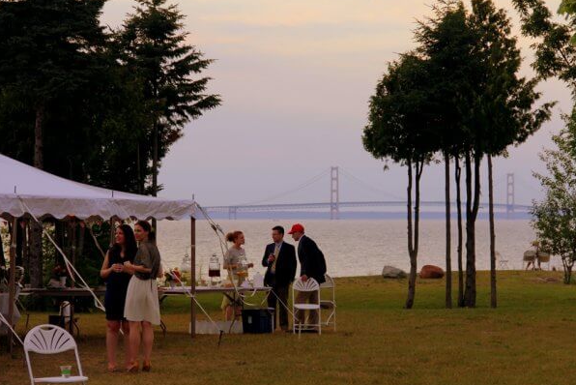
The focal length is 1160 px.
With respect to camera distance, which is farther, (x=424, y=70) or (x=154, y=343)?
(x=424, y=70)

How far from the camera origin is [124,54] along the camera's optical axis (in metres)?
36.9

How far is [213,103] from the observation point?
127 ft

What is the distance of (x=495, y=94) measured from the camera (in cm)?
2956

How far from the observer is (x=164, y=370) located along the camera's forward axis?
48.5ft

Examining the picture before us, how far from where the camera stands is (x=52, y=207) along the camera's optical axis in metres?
16.7

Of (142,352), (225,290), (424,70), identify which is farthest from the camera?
(424,70)

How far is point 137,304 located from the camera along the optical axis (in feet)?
47.3

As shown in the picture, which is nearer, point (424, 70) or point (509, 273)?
point (424, 70)

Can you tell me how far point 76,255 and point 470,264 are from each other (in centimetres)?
1094

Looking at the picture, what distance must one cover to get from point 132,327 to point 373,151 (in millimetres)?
17686

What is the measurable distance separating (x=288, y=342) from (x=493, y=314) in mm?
7978

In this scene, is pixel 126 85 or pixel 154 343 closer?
pixel 154 343

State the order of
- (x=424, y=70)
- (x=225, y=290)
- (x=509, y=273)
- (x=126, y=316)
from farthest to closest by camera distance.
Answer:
(x=509, y=273) → (x=424, y=70) → (x=225, y=290) → (x=126, y=316)

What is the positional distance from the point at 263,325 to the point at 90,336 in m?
3.04

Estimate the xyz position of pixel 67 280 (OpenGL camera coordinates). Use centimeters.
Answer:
(-421, -167, -2217)

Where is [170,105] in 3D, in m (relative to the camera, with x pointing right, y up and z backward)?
(-3.87, 2.85, -38.35)

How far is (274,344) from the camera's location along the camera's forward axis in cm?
1814

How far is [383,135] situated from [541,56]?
460cm

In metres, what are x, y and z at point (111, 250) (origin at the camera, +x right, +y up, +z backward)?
(-2.23, -0.73, -14.69)

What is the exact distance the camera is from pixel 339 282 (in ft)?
142

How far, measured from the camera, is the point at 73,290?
18470 millimetres

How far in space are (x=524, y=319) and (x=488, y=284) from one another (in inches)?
700
